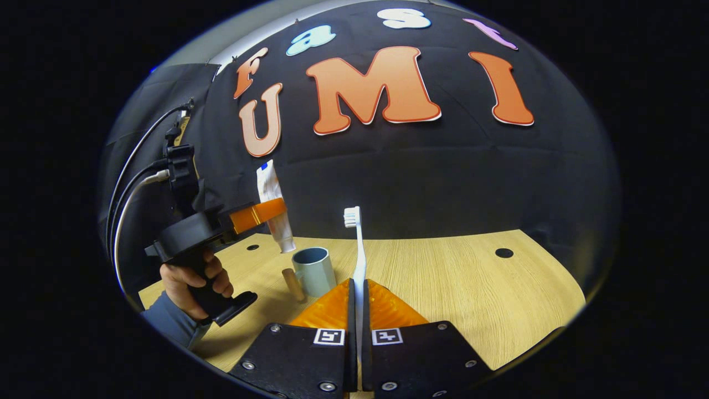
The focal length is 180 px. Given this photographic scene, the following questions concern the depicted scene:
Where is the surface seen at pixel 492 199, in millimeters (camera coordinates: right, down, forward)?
(373, -14, 377)

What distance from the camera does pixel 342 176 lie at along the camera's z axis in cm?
50.6

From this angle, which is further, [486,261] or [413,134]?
[413,134]

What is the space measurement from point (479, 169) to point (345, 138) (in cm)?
37.1

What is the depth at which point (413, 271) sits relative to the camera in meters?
0.346

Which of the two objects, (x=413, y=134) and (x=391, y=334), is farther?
(x=413, y=134)

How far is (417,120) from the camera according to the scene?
0.367m

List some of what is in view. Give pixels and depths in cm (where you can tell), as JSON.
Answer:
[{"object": "toothbrush", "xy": [359, 260]}, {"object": "cup", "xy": [314, 270], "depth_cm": 27.9}]

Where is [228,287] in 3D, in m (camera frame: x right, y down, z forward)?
(-0.165, 0.122, 0.159)

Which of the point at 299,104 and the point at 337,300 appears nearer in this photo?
the point at 337,300

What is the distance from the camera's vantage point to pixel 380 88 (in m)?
0.360

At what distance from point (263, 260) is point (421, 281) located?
18.21 inches

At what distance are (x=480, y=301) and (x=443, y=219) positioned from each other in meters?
0.291

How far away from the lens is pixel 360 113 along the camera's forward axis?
409 mm

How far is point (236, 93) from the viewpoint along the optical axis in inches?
21.35

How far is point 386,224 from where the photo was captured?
1.705 feet

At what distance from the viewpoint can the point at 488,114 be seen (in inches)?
11.48

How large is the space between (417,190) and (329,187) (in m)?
0.262
